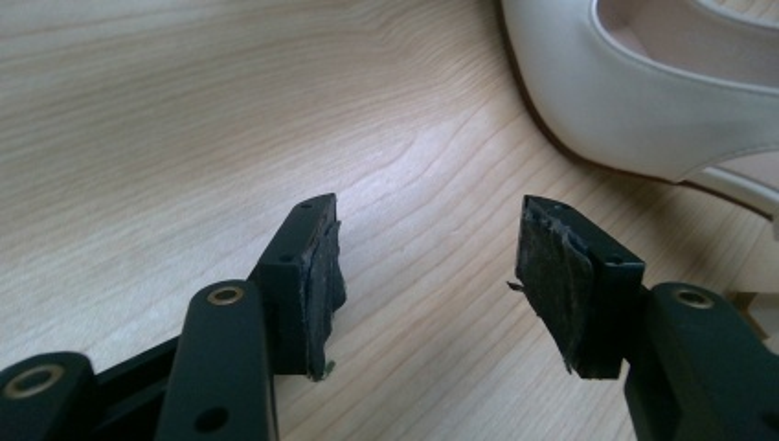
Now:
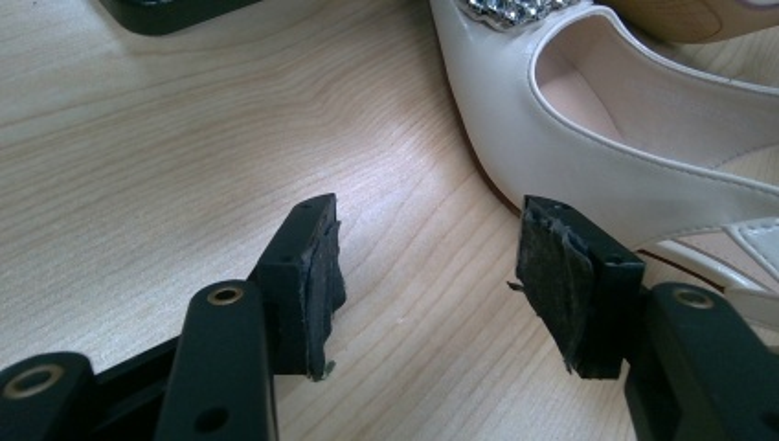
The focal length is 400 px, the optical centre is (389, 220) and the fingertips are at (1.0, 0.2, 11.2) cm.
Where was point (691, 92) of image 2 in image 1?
[748, 42]
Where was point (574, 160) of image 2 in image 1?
[630, 90]
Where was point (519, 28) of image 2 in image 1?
out of view
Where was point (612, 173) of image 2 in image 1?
[669, 100]
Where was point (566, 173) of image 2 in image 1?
[621, 104]
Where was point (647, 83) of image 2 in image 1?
[701, 34]
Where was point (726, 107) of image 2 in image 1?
out of view
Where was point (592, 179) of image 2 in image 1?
[648, 107]
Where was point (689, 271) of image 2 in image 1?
[735, 199]
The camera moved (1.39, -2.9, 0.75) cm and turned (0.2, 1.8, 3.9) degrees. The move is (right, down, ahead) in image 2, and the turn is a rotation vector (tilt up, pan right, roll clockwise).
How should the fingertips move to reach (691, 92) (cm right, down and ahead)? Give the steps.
Match in image 1: (748, 42)
Lens distortion: small
Corrected for the turn = (748, 42) rotated by (-0.2, -1.8, -3.9) degrees = (713, 25)
Parallax in y = 25 - 92 = -67 px
Pixels from centre = 25 - 220 = -195 px
Depth = (focal length × move down - pixels from centre × move ahead) / parallax = (400 × (-2.9) - (-195) × 0.75) / (-67) = (-1160 - (-146.25)) / (-67) = -1013.75 / (-67) = 15.1 cm
Right of the camera = (x - centre x) × depth / focal length = (691 - 389) × 15.1 / 400 = 11.4 cm
Down from the camera = (y - centre y) × depth / focal length = (92 - 220) × 15.1 / 400 = -4.8 cm
Offset = (right, down, depth) - fingertips = (11.4, -4.8, 15.1) - (1.0, 0.2, 11.2) = (10.4, -5.0, 3.9) cm
Between the fingers? no
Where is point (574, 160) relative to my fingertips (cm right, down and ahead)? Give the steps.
Match in image 1: (630, 90)
Lens distortion: small
Corrected for the turn = (630, 90) rotated by (-0.2, -1.8, -3.9) degrees = (604, 78)
Parallax in y = 78 - 160 = -82 px
Pixels from centre = 78 - 220 = -142 px
Depth = (focal length × move down - pixels from centre × move ahead) / parallax = (400 × (-2.9) - (-142) × 0.75) / (-82) = (-1160 - (-106.5)) / (-82) = -1053.5 / (-82) = 12.8 cm
Right of the camera = (x - centre x) × depth / focal length = (574 - 389) × 12.8 / 400 = 5.9 cm
Down from the camera = (y - centre y) × depth / focal length = (160 - 220) × 12.8 / 400 = -1.9 cm
Offset = (right, down, depth) - fingertips = (5.9, -1.9, 12.8) - (1.0, 0.2, 11.2) = (4.9, -2.1, 1.6) cm
Between the fingers? no
